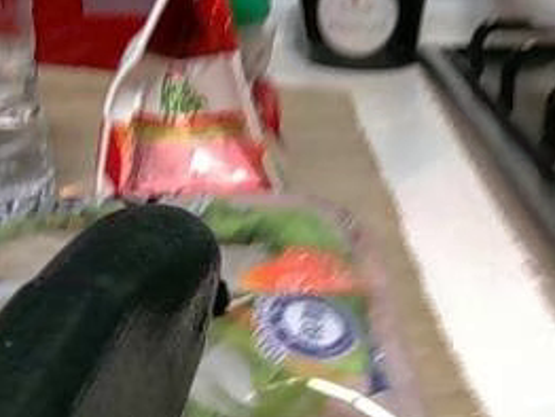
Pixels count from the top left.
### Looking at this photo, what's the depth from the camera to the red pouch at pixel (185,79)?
Estimated at 29.8 cm.

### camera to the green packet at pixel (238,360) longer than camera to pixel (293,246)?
No

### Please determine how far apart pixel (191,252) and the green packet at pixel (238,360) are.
I get 9.3 cm.

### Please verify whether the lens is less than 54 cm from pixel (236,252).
Yes

